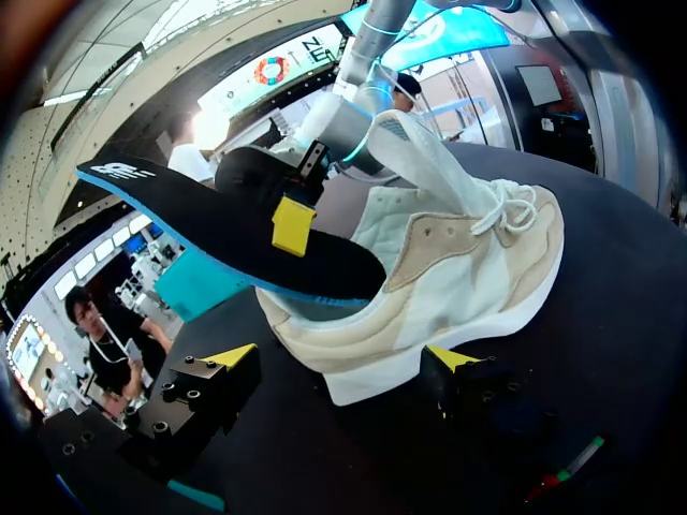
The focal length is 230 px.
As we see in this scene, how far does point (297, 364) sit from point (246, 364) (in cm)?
15.7

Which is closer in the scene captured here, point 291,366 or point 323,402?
point 323,402

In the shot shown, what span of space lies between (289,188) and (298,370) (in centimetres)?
18.6

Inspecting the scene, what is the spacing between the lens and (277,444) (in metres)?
0.152

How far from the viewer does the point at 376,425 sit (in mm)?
138

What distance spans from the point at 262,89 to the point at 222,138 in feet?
5.524

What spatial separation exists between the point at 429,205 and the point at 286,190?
0.130 m

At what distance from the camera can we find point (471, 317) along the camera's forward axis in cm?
13.4

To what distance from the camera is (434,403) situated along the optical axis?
0.431 ft

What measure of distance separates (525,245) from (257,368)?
18.4 centimetres

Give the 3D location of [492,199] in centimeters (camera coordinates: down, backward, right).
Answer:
(-4.1, -12.0, 9.8)

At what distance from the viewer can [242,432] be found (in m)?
0.174

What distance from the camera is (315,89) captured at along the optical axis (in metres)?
4.839

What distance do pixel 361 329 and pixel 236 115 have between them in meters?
6.575

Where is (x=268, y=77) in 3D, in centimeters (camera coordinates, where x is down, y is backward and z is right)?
(-473.0, -414.8, -185.3)

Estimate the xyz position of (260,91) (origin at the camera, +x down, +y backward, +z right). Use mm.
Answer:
(-4370, -4312, -2071)

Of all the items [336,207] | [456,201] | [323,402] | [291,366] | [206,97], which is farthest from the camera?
[206,97]

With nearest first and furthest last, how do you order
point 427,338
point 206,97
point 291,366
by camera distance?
point 427,338
point 291,366
point 206,97

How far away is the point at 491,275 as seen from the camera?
4.92 inches

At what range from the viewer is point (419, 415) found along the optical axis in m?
0.130

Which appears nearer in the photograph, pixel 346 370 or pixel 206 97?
pixel 346 370

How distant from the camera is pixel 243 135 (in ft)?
16.332

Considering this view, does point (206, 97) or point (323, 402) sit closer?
point (323, 402)
